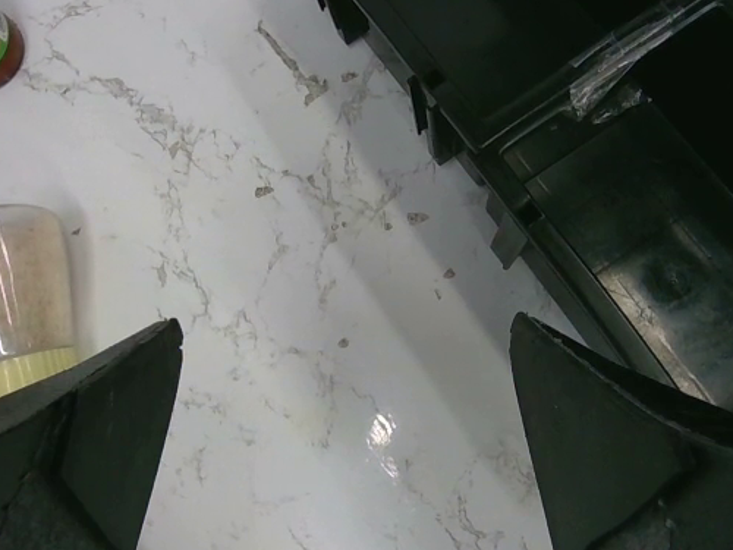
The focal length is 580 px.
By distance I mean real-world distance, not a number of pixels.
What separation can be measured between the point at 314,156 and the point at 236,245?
65 mm

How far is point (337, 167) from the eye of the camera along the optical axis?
0.310 metres

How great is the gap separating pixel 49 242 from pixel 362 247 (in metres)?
0.163

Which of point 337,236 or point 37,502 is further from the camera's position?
point 337,236

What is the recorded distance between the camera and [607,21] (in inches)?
11.45

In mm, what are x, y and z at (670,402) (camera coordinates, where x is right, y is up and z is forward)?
(47, -20, 91)

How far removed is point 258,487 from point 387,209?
157mm

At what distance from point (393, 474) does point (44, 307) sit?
0.637ft

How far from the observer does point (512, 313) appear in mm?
286

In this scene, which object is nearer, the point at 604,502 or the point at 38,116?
the point at 604,502

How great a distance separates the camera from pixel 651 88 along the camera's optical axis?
277mm

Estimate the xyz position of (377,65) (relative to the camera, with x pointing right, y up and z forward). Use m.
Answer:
(0.006, 0.117, 0.317)

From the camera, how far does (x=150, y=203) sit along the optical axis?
0.323m

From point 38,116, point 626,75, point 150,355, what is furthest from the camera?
point 38,116

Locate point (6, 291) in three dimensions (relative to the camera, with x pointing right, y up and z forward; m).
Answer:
(-0.178, -0.008, 0.277)

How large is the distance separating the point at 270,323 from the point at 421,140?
12.6cm

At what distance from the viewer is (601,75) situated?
0.213 metres

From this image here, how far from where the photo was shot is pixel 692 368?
269 millimetres

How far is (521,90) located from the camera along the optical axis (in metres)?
0.300

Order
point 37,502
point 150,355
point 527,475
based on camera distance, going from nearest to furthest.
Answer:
point 37,502
point 150,355
point 527,475

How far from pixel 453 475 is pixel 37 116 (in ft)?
1.044

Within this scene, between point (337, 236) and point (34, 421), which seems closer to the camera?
point (34, 421)

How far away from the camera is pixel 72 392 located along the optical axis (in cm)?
9.5
